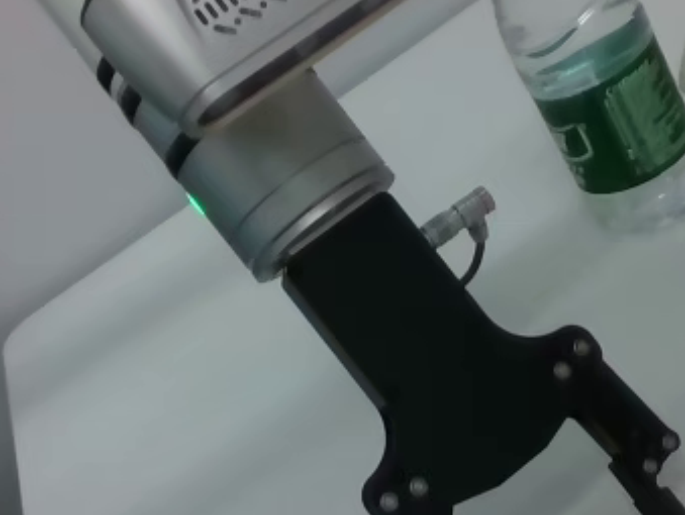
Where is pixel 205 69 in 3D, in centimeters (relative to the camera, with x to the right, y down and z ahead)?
(-3.4, -4.7, 31.6)

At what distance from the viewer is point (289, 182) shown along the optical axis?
35.4 cm

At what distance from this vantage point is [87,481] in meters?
0.672

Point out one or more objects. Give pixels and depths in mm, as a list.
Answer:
- bottle [586,63]: 528 mm

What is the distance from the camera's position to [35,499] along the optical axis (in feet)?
2.251

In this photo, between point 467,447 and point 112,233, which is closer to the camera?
point 467,447

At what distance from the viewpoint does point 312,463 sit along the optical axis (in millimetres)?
568

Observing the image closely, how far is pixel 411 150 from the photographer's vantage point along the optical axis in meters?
0.799

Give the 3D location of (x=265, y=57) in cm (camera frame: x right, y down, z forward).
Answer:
(-1.9, -5.1, 31.8)

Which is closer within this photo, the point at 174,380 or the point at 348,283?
the point at 348,283

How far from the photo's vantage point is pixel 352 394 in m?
0.598

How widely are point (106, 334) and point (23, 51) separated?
21.0 centimetres

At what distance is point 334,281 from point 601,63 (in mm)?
220

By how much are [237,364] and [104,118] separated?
29.8 cm

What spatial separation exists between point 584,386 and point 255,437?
27.1 centimetres

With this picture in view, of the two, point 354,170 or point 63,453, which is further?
point 63,453

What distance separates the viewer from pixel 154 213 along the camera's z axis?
94.6 cm

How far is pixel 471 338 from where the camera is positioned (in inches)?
14.37
